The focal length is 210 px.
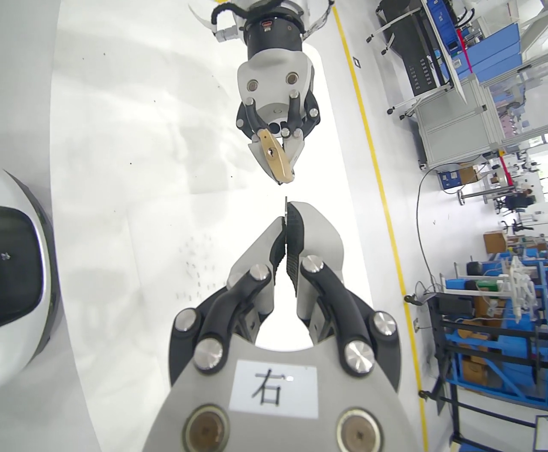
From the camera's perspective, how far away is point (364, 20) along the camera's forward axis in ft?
9.231

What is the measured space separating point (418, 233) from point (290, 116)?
2899mm

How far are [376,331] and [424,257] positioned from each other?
2.993 meters

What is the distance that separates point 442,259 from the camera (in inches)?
108.75

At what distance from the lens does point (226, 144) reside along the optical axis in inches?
15.47

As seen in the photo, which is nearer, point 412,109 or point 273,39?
point 273,39

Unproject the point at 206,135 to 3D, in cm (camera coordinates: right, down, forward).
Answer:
(-12.8, -14.9, 37.4)

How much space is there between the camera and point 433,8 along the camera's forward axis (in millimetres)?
2107

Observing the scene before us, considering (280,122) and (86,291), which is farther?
(86,291)

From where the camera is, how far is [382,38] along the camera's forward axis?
3058 millimetres

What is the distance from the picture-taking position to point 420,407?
6.286 feet

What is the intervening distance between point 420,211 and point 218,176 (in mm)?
3004

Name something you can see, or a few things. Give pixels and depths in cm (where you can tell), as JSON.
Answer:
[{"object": "thin key", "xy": [286, 206]}, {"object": "padlock", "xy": [277, 161], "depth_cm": 18.6}]

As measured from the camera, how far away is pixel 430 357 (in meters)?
2.150

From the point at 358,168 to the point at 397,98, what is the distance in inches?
71.60

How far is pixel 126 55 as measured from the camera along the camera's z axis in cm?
31.9

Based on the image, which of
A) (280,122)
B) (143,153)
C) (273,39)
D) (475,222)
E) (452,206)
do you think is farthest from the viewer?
(475,222)

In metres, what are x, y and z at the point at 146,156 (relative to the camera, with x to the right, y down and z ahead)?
(-0.207, -0.094, 0.315)
